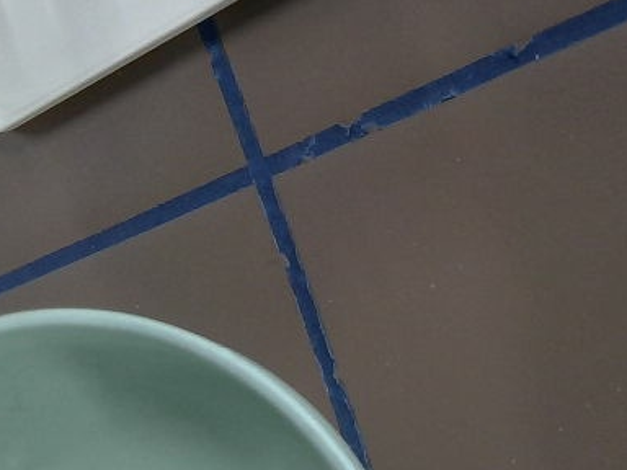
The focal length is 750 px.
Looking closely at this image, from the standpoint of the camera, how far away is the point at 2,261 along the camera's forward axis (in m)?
0.45

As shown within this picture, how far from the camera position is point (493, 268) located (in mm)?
316

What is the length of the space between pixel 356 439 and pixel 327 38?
0.19 meters

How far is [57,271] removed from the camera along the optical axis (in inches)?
17.01

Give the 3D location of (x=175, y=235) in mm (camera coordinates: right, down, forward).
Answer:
(-70, 0, 391)

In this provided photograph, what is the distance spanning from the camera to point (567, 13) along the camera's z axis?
0.29 meters

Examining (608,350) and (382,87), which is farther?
(382,87)

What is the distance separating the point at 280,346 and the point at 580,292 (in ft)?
0.48

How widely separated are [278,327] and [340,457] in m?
0.20

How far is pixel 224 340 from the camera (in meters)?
0.38

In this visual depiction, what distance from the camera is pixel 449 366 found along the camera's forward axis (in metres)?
0.33

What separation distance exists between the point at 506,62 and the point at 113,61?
19.6cm

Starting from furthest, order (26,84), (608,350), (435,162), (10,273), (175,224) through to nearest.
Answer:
(10,273) → (26,84) → (175,224) → (435,162) → (608,350)

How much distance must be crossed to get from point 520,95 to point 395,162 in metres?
0.06

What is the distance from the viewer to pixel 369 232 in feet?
1.12

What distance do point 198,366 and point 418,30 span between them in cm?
19.5

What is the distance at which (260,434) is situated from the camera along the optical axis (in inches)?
7.24

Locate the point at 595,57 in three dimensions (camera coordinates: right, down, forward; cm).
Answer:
(10.9, -6.9, 28.8)

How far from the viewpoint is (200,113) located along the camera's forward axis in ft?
1.23

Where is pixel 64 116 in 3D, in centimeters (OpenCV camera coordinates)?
(-13.5, -6.4, 41.6)

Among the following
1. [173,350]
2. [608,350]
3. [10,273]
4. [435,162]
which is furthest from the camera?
[10,273]

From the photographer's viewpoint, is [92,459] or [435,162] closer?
[92,459]

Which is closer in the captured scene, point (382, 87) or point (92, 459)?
point (92, 459)
